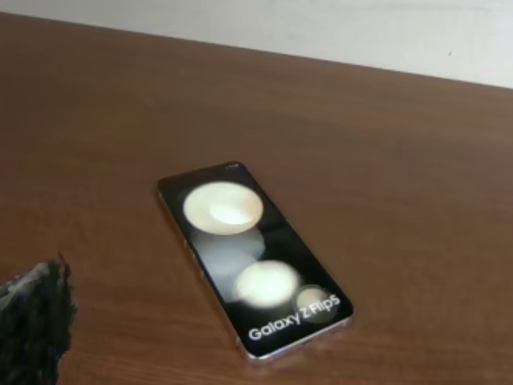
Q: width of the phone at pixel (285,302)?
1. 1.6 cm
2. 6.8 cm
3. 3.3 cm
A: 2. 6.8 cm
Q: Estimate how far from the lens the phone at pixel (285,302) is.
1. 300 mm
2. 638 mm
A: 1. 300 mm
